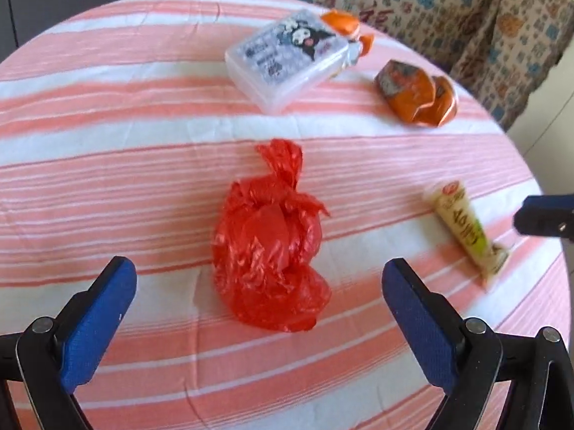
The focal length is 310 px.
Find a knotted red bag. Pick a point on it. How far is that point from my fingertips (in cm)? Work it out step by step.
Where the fingertips would meet: pixel (257, 252), depth ≈ 13.1 cm
Knotted red bag: pixel (268, 243), depth ≈ 12.1 cm
Forward = object depth − fingertip depth = 12.1 − 13.1 = -1.0 cm
Right of the fingertips ≈ 0.4 cm
Down from the fingertips ≈ -0.6 cm
Straight-line distance = √(forward² + right² + down²) = √((-1.0)² + 0.4² + (-0.6)²) = 1.2 cm
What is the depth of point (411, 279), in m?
0.089
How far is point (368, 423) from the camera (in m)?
0.107
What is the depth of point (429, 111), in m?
0.263
